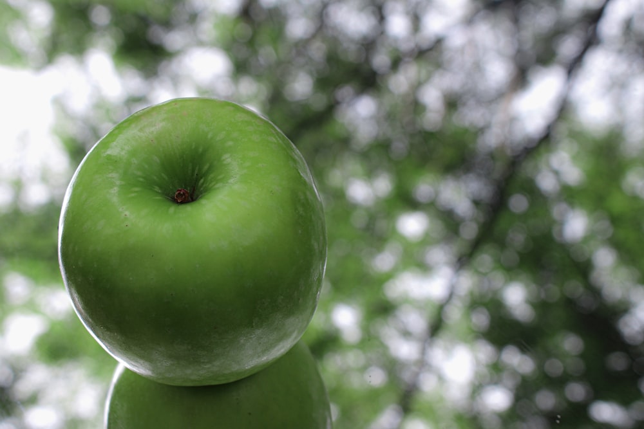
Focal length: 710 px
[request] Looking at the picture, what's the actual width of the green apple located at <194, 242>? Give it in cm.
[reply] About 7 cm
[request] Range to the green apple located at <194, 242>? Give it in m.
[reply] About 0.19 m
